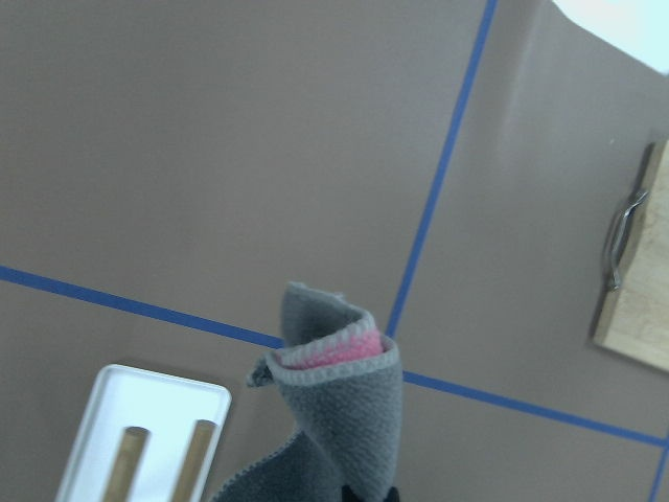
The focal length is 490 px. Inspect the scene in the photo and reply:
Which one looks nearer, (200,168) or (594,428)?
(200,168)

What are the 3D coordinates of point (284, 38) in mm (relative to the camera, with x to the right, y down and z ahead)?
(-46, -198, 446)

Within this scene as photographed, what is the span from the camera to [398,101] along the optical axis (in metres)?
0.486

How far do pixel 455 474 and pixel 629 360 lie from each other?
0.878 ft

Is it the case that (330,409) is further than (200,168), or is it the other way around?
(200,168)

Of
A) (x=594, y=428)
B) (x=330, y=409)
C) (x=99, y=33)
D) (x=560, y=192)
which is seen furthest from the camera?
(x=594, y=428)

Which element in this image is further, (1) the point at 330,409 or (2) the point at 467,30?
(2) the point at 467,30

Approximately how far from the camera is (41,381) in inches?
15.91

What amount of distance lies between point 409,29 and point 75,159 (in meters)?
0.332

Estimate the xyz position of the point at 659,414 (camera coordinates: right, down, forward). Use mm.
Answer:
(416, 207, 621)

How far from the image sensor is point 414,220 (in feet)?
1.647

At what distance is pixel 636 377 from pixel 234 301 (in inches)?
19.95

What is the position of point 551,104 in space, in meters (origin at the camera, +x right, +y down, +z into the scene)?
(0.242, -0.168, 0.544)

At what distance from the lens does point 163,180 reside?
1.386 ft

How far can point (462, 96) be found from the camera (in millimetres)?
508

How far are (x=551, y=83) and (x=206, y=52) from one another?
14.68 inches

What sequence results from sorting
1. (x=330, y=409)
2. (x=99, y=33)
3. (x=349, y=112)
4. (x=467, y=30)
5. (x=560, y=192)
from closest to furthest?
(x=330, y=409) → (x=99, y=33) → (x=349, y=112) → (x=467, y=30) → (x=560, y=192)

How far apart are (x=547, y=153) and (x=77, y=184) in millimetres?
477

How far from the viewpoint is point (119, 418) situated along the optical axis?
1.393 feet

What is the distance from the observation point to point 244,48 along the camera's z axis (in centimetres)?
43.5

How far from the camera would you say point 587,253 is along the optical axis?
1.859 ft

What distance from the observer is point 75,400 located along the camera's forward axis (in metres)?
0.414

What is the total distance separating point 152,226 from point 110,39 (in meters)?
0.157
